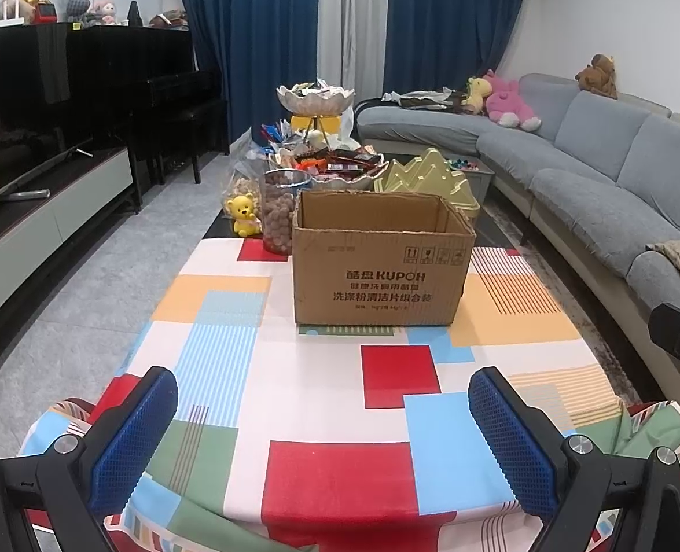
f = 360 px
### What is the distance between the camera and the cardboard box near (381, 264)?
roughly 17.2 in

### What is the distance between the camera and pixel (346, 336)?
roughly 19.2 in

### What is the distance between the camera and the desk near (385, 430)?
roughly 14.3 in

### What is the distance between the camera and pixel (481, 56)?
roughly 93.3 in

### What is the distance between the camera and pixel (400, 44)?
roughly 93.6 in

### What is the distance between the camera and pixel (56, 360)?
roughly 33.6 in

